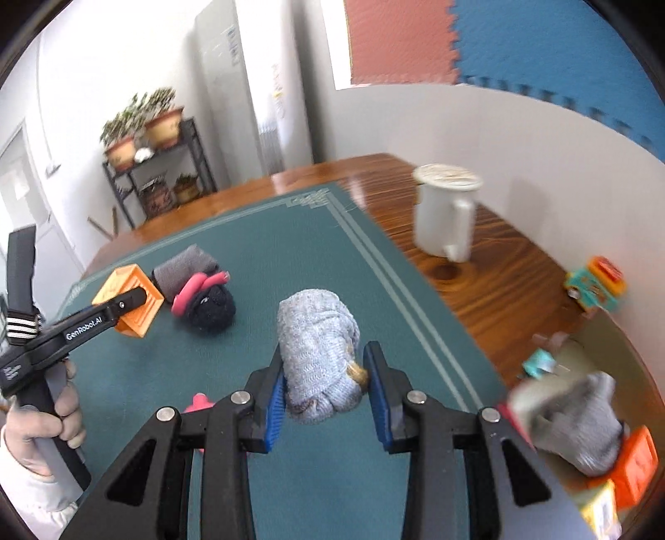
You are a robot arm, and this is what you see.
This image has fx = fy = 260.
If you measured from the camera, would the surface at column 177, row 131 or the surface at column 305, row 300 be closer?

surface at column 305, row 300

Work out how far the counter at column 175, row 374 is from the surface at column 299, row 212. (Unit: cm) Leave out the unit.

33.2

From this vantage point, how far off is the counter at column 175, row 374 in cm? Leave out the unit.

22.5

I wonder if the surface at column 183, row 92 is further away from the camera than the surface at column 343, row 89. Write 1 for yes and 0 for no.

1

